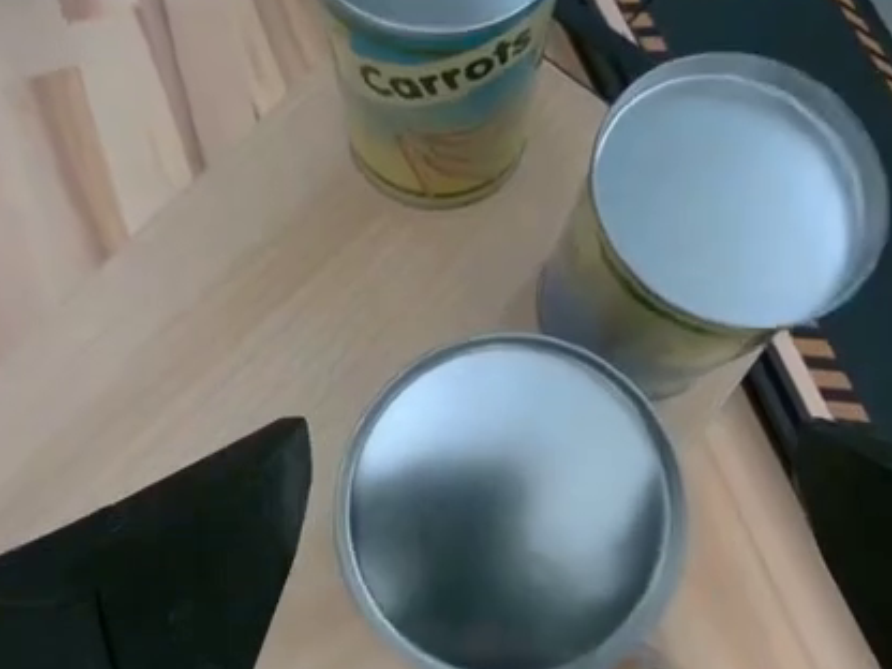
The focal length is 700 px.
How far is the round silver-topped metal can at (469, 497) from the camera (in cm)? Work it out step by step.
Real size: about 6.9 cm
Endpoints: (351, 450), (675, 580)
Apparent size = sqrt((675 - 351)^2 + (580 - 450)^2) = 349 px
Distance = focal length * real size / apparent size = 700 * 6.9 / 349 = 13.8 cm
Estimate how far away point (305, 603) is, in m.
0.22
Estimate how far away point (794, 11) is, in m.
1.48
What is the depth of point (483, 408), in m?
0.14
